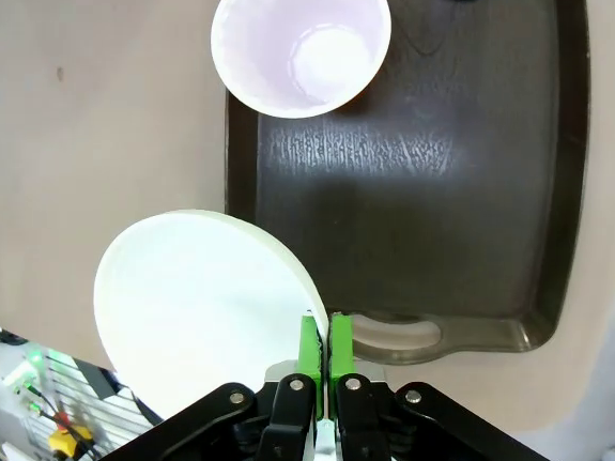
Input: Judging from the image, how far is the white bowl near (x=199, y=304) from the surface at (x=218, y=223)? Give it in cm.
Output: Straight line: 5.4 centimeters.
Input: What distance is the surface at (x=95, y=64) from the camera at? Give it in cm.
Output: Roughly 33.7 centimeters from the viewpoint.
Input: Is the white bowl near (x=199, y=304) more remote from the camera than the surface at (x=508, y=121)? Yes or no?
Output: no
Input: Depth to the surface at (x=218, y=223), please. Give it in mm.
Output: 158 millimeters from the camera.
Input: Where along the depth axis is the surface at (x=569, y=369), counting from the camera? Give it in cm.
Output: Depth: 30.7 centimeters.
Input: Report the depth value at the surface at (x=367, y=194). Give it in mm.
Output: That's 308 millimeters.
